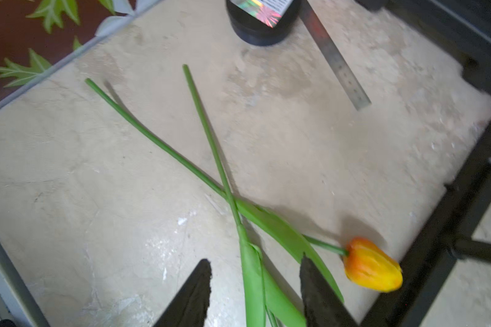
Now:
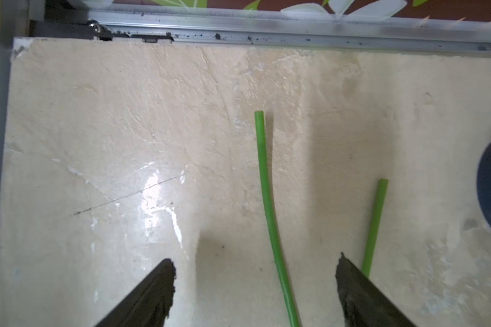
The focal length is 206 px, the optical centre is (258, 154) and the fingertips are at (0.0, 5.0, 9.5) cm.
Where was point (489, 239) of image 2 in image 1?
[259, 51]
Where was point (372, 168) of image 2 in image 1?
[176, 66]
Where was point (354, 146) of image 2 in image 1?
[160, 63]
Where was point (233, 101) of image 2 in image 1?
[82, 89]
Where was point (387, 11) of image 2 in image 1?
out of view
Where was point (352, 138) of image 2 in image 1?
[156, 60]
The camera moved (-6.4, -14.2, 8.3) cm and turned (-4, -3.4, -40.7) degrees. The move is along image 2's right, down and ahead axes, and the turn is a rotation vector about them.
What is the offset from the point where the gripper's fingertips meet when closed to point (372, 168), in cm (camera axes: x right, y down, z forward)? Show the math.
In image 1: (176, 66)
Lens distortion: small
Without the rotation = (176, 66) rotated by (4, 3.4, 40.7) degrees = (270, 21)
Parallax in y = 21 − 168 = -147 px
Pixels from centre = 21 − 154 = -133 px
Depth = (focal length × move down − pixels from centre × move ahead) ÷ parallax = (206 × (-14.2) − (-133) × 8.3) ÷ (-147) = (-2925.2 − (-1103.9)) ÷ (-147) = -1821.3 ÷ (-147) = 12.4 cm
Right of the camera = (x − centre x) × depth ÷ focal length = (372 − 258) × 12.4 ÷ 206 = 6.9 cm
Down from the camera = (y − centre y) × depth ÷ focal length = (168 − 154) × 12.4 ÷ 206 = 0.8 cm
From the fingertips = (right, down, depth) − fingertips = (6.9, 0.8, 12.4) − (0.0, 5.0, 9.5) = (6.9, -4.2, 2.9) cm
Is that point where the fingertips would close? no
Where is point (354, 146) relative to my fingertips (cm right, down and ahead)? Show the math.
In image 1: (160, 63)
Lens distortion: small
Without the rotation = (160, 63) rotated by (4, 3.4, 40.7) degrees = (259, 8)
Parallax in y = 8 − 146 = -138 px
Pixels from centre = 8 − 154 = -146 px
Depth = (focal length × move down − pixels from centre × move ahead) ÷ parallax = (206 × (-14.2) − (-146) × 8.3) ÷ (-138) = (-2925.2 − (-1211.8)) ÷ (-138) = -1713.4 ÷ (-138) = 12.4 cm
Right of the camera = (x − centre x) × depth ÷ focal length = (354 − 258) × 12.4 ÷ 206 = 5.8 cm
Down from the camera = (y − centre y) × depth ÷ focal length = (146 − 154) × 12.4 ÷ 206 = -0.5 cm
From the fingertips = (right, down, depth) − fingertips = (5.8, -0.5, 12.4) − (0.0, 5.0, 9.5) = (5.8, -5.5, 2.9) cm
Is that point where the fingertips would close? no
